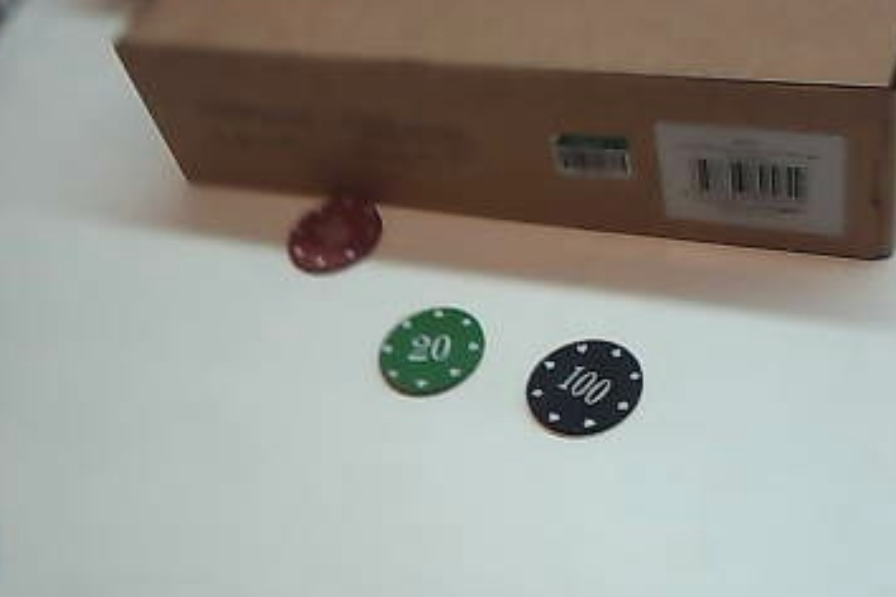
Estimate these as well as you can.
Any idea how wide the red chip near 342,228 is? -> roughly 3.8 centimetres
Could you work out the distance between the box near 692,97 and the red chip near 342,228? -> roughly 15.4 centimetres
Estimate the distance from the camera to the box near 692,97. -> roughly 35.4 centimetres
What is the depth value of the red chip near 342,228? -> roughly 45.1 centimetres
